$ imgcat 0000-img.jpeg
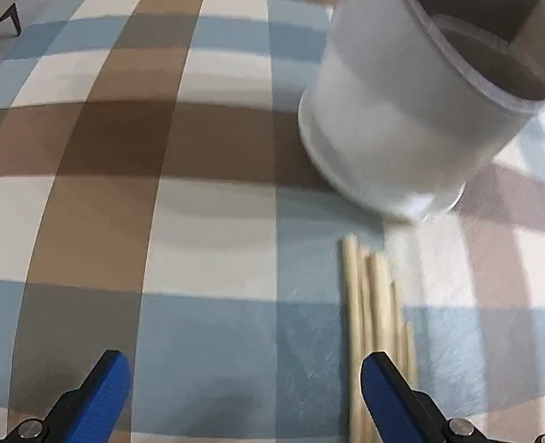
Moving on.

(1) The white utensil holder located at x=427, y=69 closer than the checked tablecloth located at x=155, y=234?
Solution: Yes.
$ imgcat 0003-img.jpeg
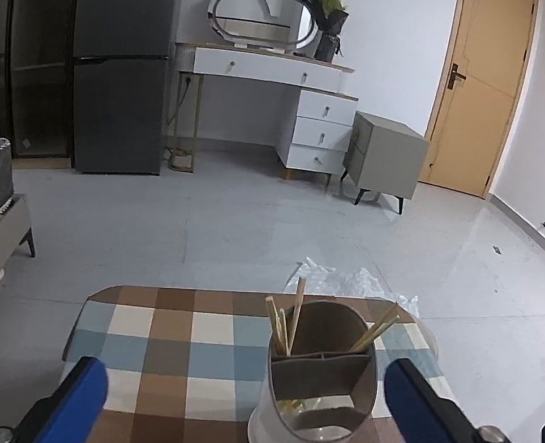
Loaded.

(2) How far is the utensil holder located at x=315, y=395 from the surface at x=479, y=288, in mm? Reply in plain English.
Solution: The distance from the utensil holder located at x=315, y=395 to the surface at x=479, y=288 is 1488 millimeters.
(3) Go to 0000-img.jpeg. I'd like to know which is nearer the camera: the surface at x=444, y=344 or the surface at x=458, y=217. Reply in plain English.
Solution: For the surface at x=444, y=344 versus the surface at x=458, y=217, closer to the camera is the surface at x=444, y=344.
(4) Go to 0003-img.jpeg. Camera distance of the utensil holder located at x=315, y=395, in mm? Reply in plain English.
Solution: The utensil holder located at x=315, y=395 has a depth from the camera of 322 millimeters.
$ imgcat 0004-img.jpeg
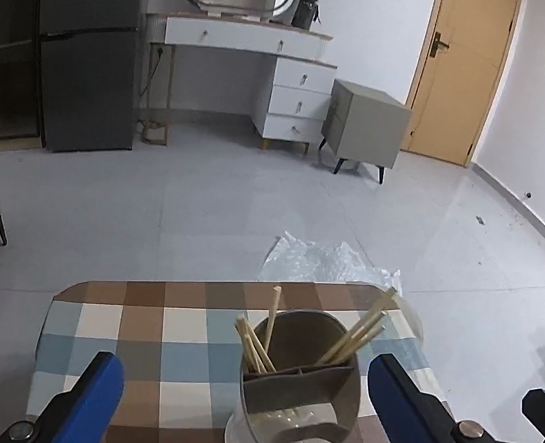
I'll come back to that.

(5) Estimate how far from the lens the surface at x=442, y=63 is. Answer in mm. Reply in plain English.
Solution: In camera coordinates, the surface at x=442, y=63 has a depth of 2298 millimeters.
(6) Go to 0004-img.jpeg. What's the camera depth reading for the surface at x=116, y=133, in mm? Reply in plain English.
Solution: The distance from the camera to the surface at x=116, y=133 is 1623 millimeters.
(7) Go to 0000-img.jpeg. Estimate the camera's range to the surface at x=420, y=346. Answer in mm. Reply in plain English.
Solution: From where the picture was taken, the surface at x=420, y=346 is about 163 millimeters away.
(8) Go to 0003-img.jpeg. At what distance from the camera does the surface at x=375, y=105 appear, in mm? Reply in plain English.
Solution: Along the camera's viewing axis, the surface at x=375, y=105 is 2320 millimeters out.
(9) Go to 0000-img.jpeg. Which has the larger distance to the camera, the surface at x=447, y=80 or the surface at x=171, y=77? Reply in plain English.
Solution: Comparing the surface at x=447, y=80 with the surface at x=171, y=77, the object at greater depth is the surface at x=171, y=77.
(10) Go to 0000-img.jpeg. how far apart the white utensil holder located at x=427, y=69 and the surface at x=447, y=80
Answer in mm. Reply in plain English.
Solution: The straight-line distance between the white utensil holder located at x=427, y=69 and the surface at x=447, y=80 is 8 millimeters.
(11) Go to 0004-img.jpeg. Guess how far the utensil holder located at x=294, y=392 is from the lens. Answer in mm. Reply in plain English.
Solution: The depth of the utensil holder located at x=294, y=392 is 286 millimeters.
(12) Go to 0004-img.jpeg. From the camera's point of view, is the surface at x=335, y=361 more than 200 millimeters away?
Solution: Yes.
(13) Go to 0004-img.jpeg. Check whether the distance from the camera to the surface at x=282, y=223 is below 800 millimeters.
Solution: No.
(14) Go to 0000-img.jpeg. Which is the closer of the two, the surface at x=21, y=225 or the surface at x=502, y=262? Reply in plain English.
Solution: Of the surface at x=21, y=225 and the surface at x=502, y=262, nearest the camera position is the surface at x=21, y=225.
